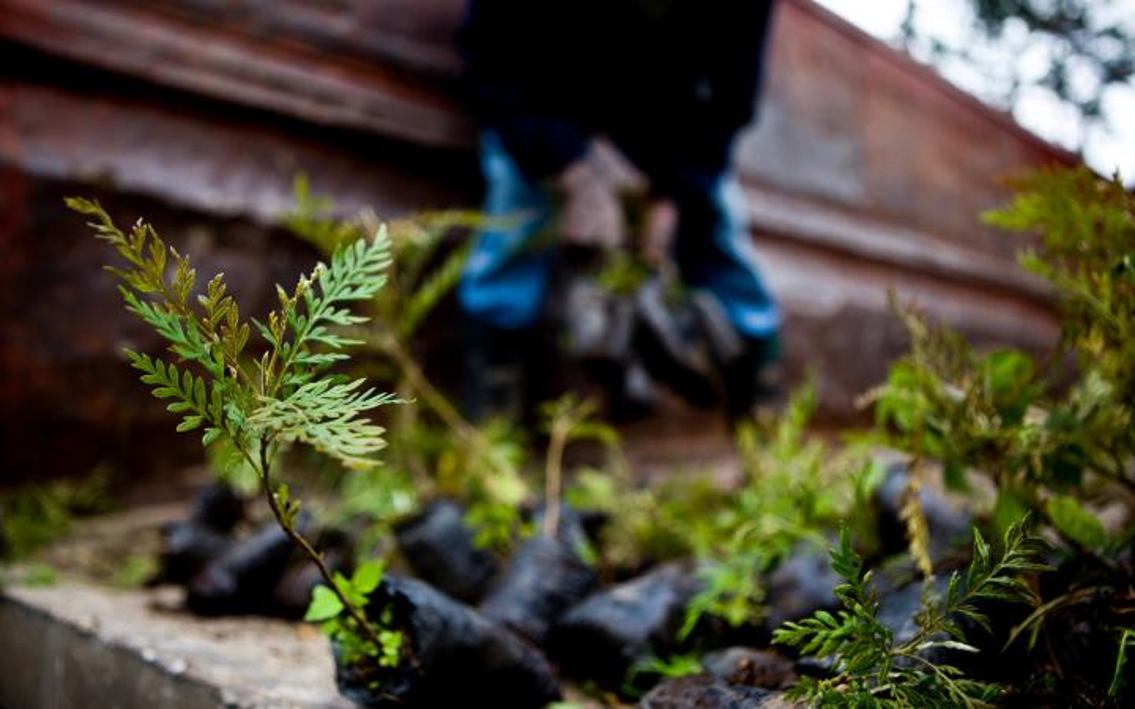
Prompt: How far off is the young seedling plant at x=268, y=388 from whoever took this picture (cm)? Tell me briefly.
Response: Looking through the camera, the young seedling plant at x=268, y=388 is about 54.8 centimetres away.

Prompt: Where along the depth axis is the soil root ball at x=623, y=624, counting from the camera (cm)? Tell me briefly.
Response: The depth of the soil root ball at x=623, y=624 is 72.2 centimetres.

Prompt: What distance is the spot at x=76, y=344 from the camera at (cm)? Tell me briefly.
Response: The camera is separated from the spot at x=76, y=344 by 105.8 centimetres.

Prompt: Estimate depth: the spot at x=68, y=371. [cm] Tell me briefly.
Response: Measured from the camera, the spot at x=68, y=371 is 105.5 centimetres away.

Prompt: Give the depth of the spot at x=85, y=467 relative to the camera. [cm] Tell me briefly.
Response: In this image, the depth of the spot at x=85, y=467 is roughly 106.9 centimetres.

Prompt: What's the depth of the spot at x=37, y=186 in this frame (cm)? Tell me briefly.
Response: The z-distance from the camera to the spot at x=37, y=186 is 102.7 centimetres.

